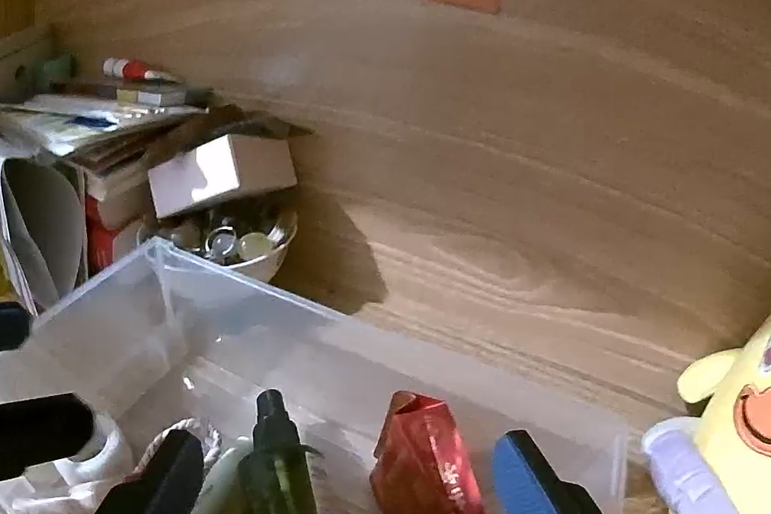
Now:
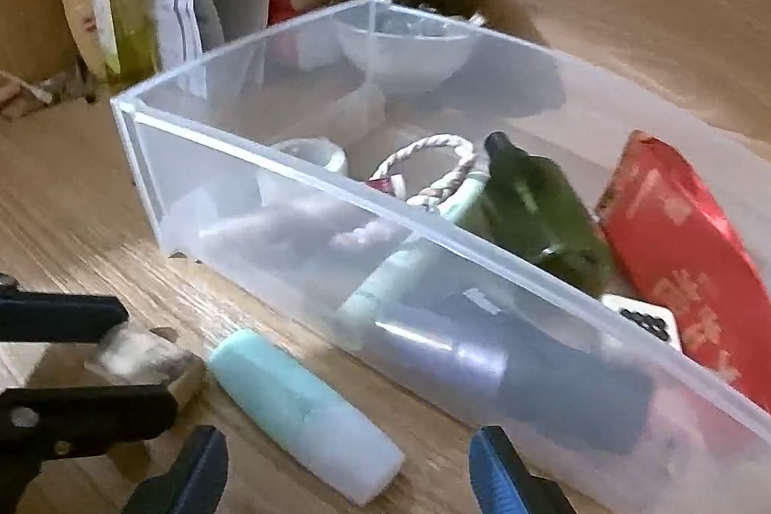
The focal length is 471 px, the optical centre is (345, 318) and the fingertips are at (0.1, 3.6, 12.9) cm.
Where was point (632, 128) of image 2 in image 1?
[396, 388]
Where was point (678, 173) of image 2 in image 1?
[432, 445]
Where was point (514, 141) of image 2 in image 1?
[286, 399]
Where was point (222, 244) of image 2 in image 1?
out of view
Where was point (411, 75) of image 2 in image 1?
[206, 309]
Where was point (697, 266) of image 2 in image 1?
out of view
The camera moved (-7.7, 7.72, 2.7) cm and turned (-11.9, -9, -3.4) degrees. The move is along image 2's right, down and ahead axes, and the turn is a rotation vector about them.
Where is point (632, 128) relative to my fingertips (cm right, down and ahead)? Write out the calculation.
Match in image 1: (396, 388)
Lens distortion: too large to triangulate
Depth ≈ 18.0 cm
Right of the camera ≈ 13.7 cm
Down from the camera ≈ -9.1 cm
Offset = (right, down, depth) - fingertips = (13.7, -9.1, 18.0) - (0.1, 3.6, 12.9) = (13.6, -12.7, 5.1) cm
Between the fingers? no
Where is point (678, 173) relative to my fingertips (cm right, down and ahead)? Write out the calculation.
Match in image 1: (432, 445)
Lens distortion: too large to triangulate
Depth ≈ 15.3 cm
Right of the camera ≈ 13.9 cm
Down from the camera ≈ -6.1 cm
Offset = (right, down, depth) - fingertips = (13.9, -6.1, 15.3) - (0.1, 3.6, 12.9) = (13.8, -9.7, 2.4) cm
Between the fingers? no
